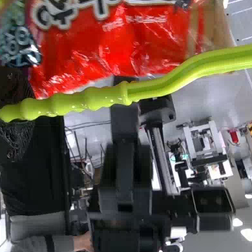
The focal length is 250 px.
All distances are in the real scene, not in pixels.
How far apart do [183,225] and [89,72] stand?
18.8 cm

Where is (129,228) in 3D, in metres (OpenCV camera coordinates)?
(0.004, 0.104, 0.262)

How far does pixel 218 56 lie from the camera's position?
13.3 centimetres

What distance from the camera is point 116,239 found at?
0.264m

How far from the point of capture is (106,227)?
0.265 meters

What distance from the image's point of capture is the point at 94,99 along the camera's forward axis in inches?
5.37

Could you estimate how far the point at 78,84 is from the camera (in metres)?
0.202

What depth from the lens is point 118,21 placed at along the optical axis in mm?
175

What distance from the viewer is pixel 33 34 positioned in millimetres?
194

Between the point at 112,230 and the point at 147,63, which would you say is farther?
the point at 112,230

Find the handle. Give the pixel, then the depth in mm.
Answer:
[95,99], 137 mm

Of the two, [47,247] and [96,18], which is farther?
[47,247]

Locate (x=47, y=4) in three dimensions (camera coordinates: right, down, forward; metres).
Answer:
(-0.061, -0.094, 0.190)

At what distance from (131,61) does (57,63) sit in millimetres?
56

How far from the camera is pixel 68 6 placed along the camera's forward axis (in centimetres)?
18.4

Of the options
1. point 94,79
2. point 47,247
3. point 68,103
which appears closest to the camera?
point 68,103

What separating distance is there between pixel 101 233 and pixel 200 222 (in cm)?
10.3

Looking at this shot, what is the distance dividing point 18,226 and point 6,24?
112.9cm
